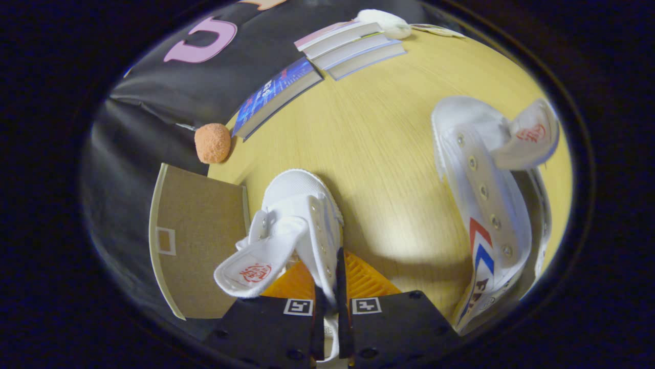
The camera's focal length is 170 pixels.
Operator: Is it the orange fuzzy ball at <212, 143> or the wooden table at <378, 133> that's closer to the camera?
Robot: The wooden table.
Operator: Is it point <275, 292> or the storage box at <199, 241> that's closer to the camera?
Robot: Point <275, 292>.
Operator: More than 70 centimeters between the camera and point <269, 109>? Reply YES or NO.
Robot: NO.
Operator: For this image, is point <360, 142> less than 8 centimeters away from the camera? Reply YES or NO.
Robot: NO.
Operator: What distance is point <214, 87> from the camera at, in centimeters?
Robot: 43.9 centimeters.
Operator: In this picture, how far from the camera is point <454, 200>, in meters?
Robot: 0.122 meters.
